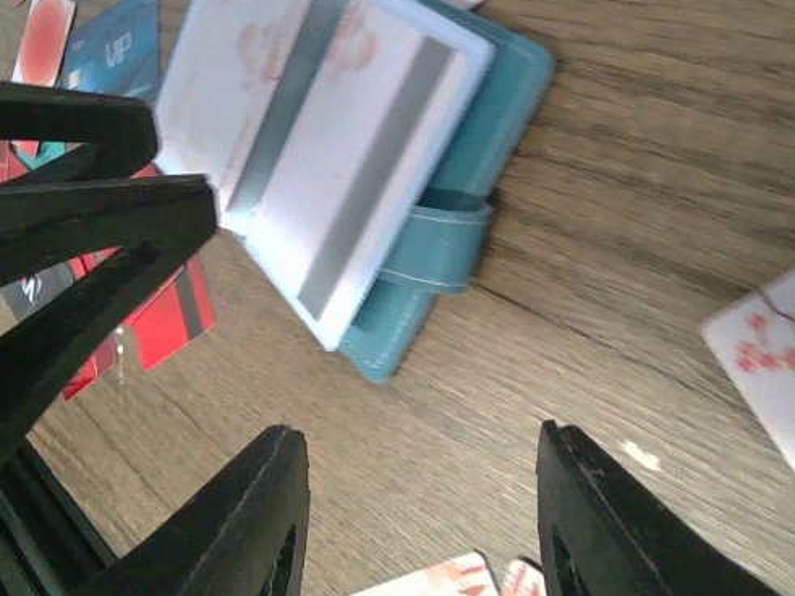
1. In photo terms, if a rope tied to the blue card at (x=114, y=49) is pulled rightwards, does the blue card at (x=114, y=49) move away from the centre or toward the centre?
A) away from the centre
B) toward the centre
B
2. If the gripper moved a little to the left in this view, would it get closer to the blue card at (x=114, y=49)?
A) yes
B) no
A
